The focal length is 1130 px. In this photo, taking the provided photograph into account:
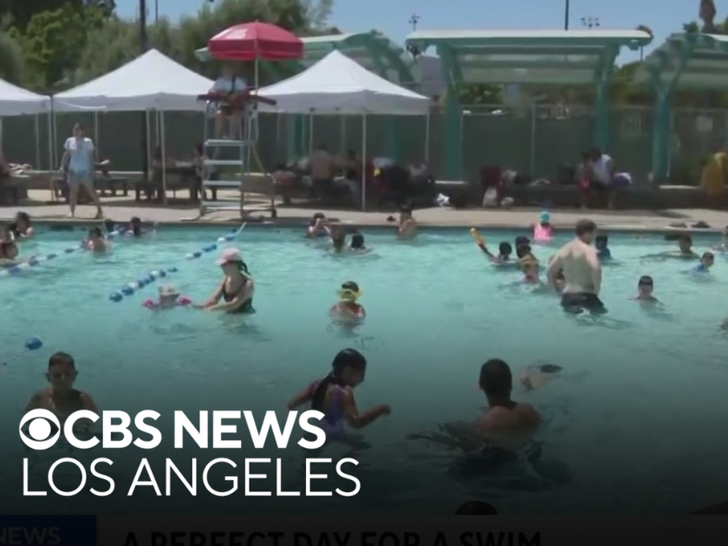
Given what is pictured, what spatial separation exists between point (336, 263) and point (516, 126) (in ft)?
26.8

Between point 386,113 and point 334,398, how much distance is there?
35.4ft

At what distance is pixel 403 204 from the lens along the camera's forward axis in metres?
16.7

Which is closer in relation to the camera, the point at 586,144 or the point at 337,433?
the point at 337,433

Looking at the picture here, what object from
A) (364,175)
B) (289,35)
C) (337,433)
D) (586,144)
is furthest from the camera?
(586,144)

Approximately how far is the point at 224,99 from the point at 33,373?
338 inches

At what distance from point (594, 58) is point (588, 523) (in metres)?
15.8

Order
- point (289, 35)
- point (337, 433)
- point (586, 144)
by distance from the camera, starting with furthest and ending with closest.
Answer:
point (586, 144), point (289, 35), point (337, 433)

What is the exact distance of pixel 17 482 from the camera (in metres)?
3.88

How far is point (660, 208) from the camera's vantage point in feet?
56.7

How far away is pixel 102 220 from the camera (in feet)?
47.7

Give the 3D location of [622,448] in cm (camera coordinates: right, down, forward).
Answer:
(113, 77, 498)

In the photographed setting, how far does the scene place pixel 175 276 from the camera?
11.2 metres

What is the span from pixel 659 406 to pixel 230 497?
2837mm

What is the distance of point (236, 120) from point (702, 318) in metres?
8.37

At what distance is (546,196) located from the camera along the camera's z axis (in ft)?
56.5

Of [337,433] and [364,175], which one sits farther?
[364,175]

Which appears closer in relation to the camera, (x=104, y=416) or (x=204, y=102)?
(x=104, y=416)

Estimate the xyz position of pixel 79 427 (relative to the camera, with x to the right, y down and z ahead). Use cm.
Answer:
(-122, 66, 483)

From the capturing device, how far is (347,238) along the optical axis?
43.3 feet

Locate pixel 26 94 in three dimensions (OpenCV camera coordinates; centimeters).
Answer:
(-480, -253, 1605)

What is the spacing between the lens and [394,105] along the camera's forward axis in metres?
15.2

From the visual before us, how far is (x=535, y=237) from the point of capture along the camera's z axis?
44.5 ft
